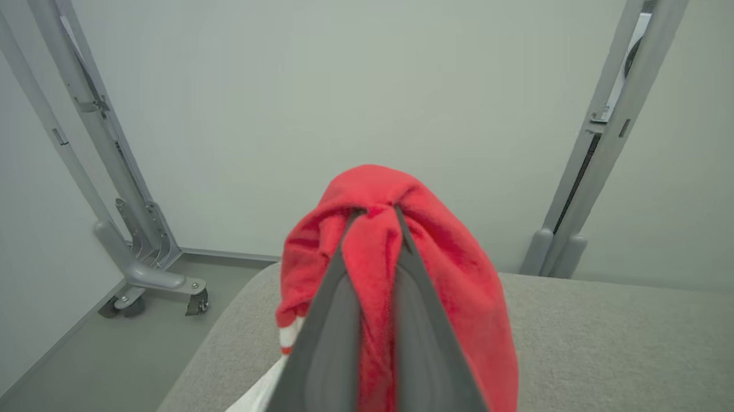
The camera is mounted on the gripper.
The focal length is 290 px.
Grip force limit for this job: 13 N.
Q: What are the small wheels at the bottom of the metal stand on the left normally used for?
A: They let the stand be rolled across the floor.
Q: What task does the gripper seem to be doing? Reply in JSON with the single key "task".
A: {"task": "picking up or handling a red cloth"}
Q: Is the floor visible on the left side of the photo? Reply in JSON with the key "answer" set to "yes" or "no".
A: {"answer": "yes"}
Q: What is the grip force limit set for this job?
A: 13 N
Q: What depth does the camera see the spot at pixel x=431, y=85 at?
A: That's 0.493 meters.
Q: depth check: the caster near x=126, y=306 vs the pale wall near x=344, y=85, which is farther
A: The caster sits farther back.
Q: If you measured from the camera, would the spot at pixel x=77, y=66 or the spot at pixel x=641, y=392 be closer?
A: The spot at pixel x=641, y=392 is in front.
Q: How far off is the floor near x=111, y=369 from whoever took this picture?
A: Roughly 0.593 meters from the viewpoint.
